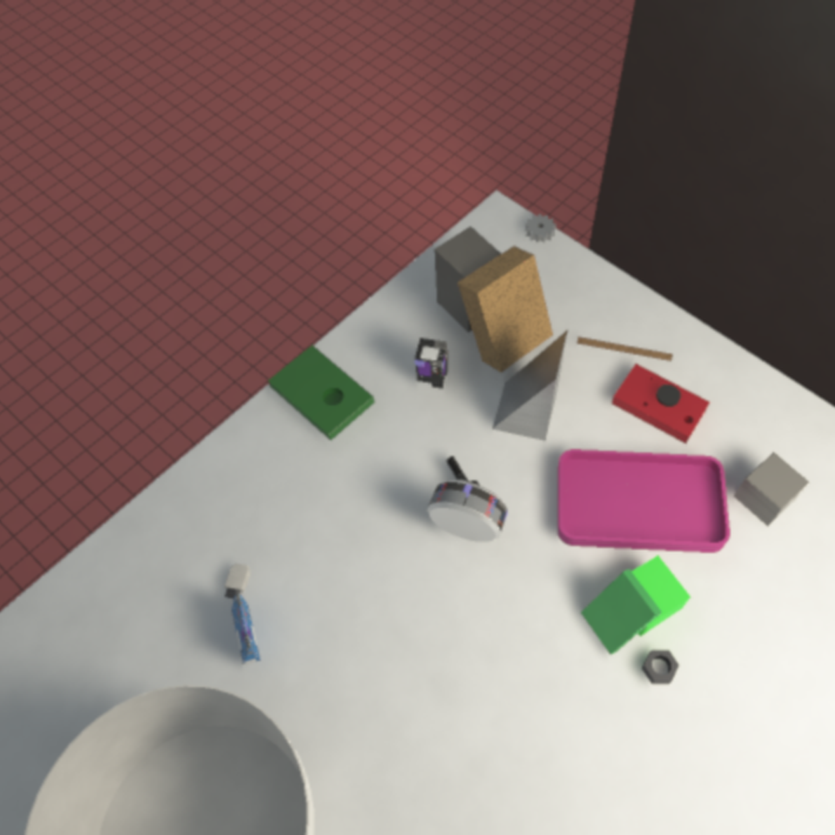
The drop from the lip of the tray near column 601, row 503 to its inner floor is 1.8 cm.
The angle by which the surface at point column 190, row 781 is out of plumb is 90°.
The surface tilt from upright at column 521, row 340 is 23°.
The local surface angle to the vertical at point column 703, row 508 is 90°.
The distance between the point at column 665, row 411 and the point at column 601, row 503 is 14.4 cm.
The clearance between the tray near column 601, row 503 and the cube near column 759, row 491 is 1.4 cm.
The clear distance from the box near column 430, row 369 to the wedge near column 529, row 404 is 7.2 cm.
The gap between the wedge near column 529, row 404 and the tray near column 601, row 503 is 3.2 cm.
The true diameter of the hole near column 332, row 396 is 2.6 cm.
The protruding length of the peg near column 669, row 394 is 0.6 cm.
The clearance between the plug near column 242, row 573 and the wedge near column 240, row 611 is 0.7 cm.
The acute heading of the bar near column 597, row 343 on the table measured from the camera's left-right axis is 14°.
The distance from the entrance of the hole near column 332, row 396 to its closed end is 1.1 cm.
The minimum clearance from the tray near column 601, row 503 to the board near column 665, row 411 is 2.5 cm.
